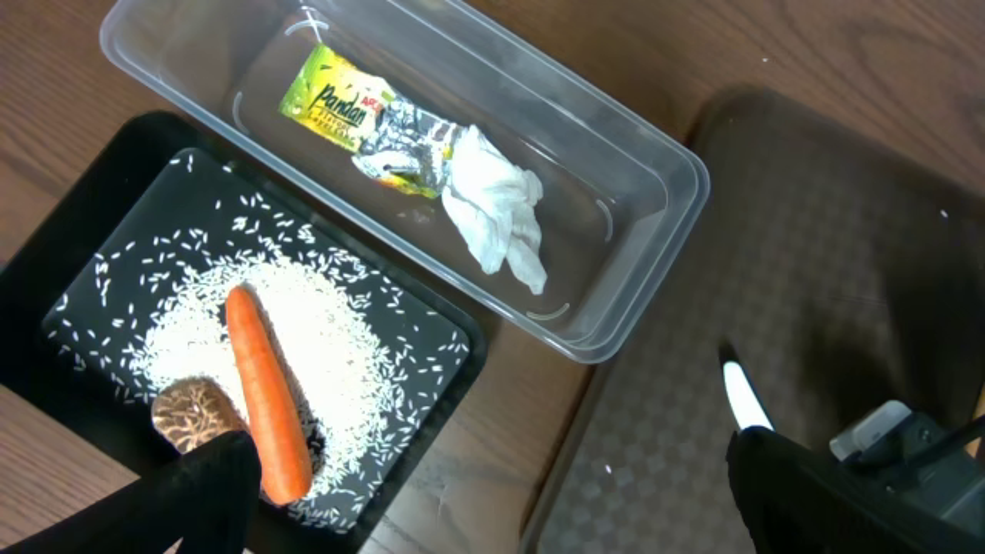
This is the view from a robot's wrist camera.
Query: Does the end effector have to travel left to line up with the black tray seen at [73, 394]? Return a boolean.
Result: True
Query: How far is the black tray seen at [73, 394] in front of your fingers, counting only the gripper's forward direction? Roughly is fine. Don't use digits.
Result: Seven inches
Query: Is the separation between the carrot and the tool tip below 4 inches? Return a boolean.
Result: False
